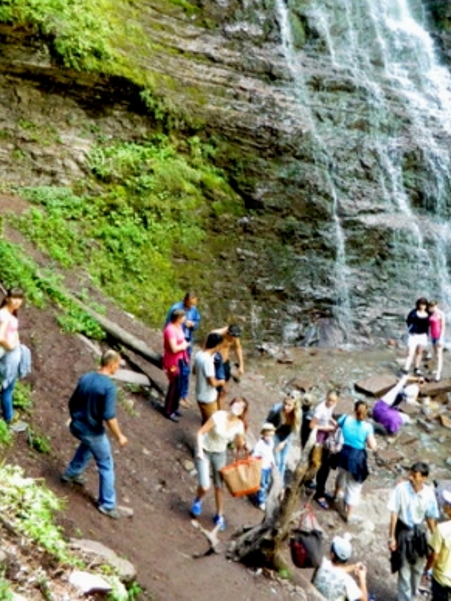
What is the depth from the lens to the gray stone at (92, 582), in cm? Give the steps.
Edge pixels: (66, 579), (111, 590)
Actual size parallel to the image plane ≈ 34.7 cm
Size in pixels = √((111 − 66)² + (590 − 579)²) = 46 px
Focal length ≈ 610 px
Depth = focal length × actual size / size in pixels = 610 × 34.7 / 46 = 460.2 cm
